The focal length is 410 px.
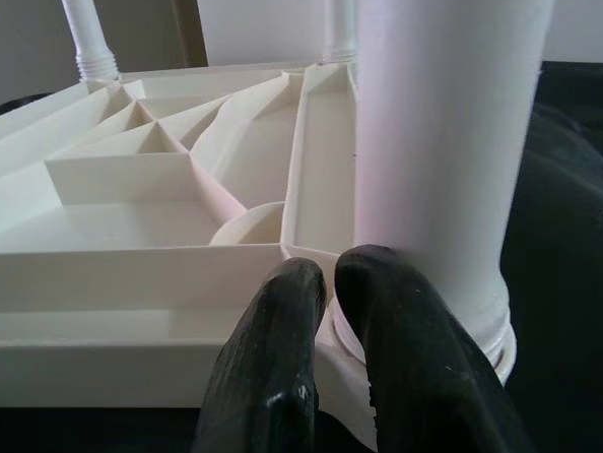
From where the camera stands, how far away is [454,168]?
0.079 meters

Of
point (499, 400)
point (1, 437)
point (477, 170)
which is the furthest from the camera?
point (1, 437)

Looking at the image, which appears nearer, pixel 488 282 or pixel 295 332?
pixel 295 332

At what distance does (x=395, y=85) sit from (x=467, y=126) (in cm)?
1.5

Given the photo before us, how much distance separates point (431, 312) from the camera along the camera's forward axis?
6.8 centimetres

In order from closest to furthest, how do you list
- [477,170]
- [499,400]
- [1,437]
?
[499,400]
[477,170]
[1,437]

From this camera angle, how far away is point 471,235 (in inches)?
3.33

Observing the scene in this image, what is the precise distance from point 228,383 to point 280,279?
22mm

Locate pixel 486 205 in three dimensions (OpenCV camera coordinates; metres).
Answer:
(0.037, -0.004, 0.082)

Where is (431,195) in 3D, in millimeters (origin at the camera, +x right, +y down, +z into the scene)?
(26, -6, 83)

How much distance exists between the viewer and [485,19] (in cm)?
6.7

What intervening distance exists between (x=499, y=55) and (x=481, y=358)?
4.9 centimetres

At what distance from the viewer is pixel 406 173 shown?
83mm

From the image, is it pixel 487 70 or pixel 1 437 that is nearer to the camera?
pixel 487 70

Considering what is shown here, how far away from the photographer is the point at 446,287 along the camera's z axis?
9.0cm

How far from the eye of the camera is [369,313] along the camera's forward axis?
77 mm

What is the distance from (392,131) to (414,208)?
0.017 metres

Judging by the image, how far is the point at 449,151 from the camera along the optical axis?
7.8 cm

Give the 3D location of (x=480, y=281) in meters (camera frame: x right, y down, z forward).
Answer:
(0.040, 0.012, 0.091)

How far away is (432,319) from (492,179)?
0.032 m

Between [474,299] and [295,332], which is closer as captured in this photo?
[295,332]

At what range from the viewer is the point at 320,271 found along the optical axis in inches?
3.38

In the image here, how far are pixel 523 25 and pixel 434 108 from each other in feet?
0.060
